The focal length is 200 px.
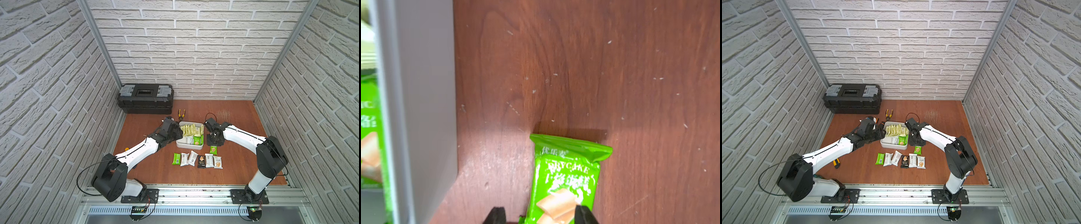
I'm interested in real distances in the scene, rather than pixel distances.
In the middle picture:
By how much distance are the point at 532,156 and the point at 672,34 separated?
0.381ft

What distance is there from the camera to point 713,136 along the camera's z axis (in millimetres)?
137

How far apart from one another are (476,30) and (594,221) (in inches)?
4.48

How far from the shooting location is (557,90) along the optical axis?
0.128 meters

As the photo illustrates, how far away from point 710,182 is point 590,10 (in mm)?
147

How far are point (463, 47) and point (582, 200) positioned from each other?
0.119 meters

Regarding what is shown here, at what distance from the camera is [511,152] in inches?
5.45

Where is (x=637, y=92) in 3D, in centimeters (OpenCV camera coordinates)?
(6.4, -1.2, 12.9)

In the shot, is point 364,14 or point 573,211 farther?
point 573,211

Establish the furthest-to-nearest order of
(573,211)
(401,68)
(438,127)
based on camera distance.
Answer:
(573,211) → (438,127) → (401,68)

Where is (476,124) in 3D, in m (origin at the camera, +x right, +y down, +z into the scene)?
(-0.043, 0.008, 0.133)

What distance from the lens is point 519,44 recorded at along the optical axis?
0.398 feet

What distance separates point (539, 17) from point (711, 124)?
135 mm

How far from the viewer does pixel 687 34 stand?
0.395ft

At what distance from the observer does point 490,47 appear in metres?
0.122

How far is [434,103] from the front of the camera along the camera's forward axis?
105mm

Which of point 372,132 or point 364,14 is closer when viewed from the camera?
point 364,14

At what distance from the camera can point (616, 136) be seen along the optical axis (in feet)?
0.447

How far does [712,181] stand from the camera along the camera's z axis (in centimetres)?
14.5

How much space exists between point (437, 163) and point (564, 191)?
0.079 meters

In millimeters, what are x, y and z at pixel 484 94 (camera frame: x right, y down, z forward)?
(-36, -11, 128)

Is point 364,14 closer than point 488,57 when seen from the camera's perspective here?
Yes

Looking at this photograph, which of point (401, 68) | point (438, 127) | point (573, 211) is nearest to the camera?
point (401, 68)
